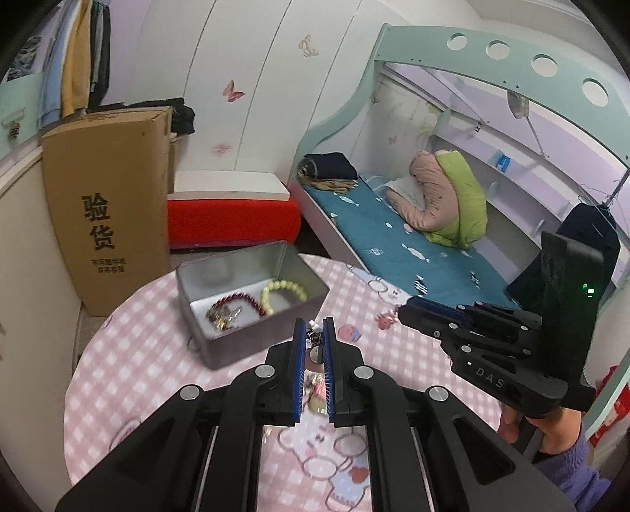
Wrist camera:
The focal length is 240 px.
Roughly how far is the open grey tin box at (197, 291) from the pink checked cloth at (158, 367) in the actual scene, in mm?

102 mm.

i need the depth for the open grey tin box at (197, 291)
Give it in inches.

10.3 in.

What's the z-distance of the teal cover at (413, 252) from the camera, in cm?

120.0 cm.

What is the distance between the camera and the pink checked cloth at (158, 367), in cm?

19.6 cm.

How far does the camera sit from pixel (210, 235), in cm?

123.6 cm.

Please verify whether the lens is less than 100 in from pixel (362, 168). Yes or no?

Yes.

